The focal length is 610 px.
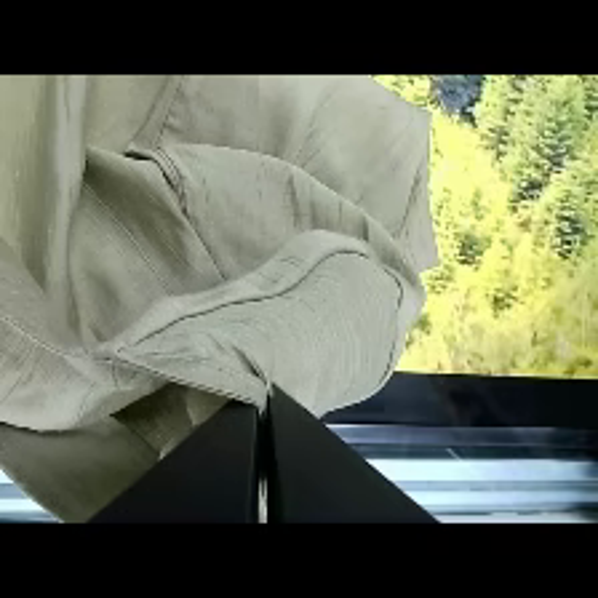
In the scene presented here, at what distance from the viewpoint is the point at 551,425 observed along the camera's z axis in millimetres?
432

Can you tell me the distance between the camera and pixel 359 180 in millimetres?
362

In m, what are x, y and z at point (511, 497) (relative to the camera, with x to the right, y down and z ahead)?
(0.179, 0.118, 0.437)

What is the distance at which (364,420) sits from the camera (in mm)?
406

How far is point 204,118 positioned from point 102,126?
56 mm

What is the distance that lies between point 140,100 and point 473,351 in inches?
10.31

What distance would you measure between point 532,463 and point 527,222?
16.9 centimetres

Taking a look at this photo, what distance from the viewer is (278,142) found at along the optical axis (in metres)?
0.350

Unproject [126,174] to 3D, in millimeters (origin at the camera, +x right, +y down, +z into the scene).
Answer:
(-69, -82, 320)

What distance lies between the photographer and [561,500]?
0.445 metres

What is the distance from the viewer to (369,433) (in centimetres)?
40.7

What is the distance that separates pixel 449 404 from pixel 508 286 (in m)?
0.087

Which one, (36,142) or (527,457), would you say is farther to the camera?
(527,457)

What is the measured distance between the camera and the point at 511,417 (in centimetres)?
42.5

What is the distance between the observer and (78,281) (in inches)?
13.07

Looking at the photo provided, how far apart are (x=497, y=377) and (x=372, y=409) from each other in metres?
0.091

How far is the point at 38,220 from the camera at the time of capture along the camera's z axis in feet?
1.032

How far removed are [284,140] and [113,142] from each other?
95 mm

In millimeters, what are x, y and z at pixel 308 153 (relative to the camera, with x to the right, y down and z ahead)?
(28, -103, 354)

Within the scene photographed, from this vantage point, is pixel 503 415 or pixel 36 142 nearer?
pixel 36 142

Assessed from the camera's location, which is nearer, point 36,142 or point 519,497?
point 36,142
